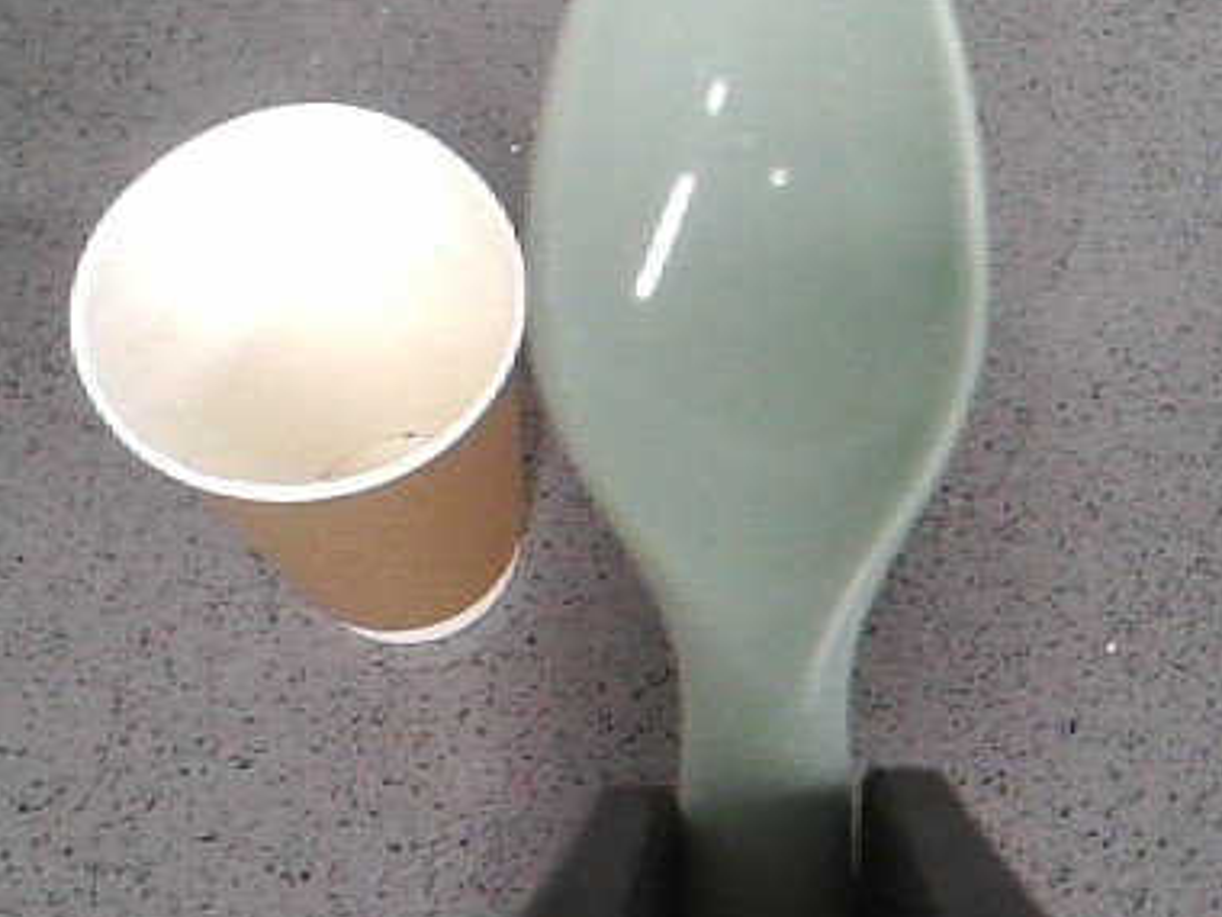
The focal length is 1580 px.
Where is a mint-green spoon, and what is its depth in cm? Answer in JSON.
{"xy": [754, 185], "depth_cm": 12.5}
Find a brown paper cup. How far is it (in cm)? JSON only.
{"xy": [297, 297], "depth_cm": 36.6}
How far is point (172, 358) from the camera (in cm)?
33.8
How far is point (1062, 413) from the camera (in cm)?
45.6
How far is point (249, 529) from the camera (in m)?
0.322
